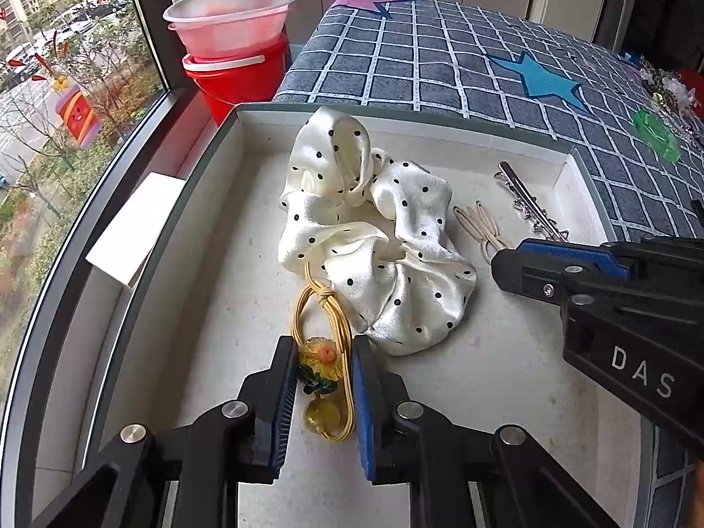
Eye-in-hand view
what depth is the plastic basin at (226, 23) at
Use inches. About 27 inches
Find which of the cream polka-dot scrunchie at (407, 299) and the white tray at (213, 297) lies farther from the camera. The white tray
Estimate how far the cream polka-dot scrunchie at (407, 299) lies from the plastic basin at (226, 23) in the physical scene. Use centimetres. About 88 centimetres
